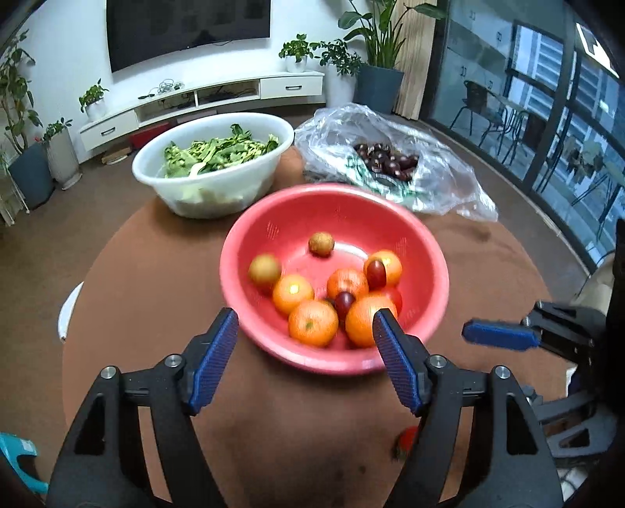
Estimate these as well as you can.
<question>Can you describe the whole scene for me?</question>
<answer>A reddish-pink bowl of mixed fruit sits on a brown table, with a white bowl of leafy greens and a clear plastic bag of dark fruit behind it. Black gripper fingers with blue pads reach in from the bottom and the right. In the background there are potted plants, a white TV cabinet and large glass panels.</answer>
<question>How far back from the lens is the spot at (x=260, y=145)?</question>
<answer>Approximately 35.0 cm</answer>
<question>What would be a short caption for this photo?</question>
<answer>Robot grippers near fruit and greens</answer>
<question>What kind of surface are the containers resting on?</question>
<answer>They are on a round brown table.</answer>
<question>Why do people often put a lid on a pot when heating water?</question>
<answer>A lid traps heat and steam, so the water boils faster and uses less energy.</answer>
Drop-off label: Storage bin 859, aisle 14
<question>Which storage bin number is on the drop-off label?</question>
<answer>Bin 859</answer>
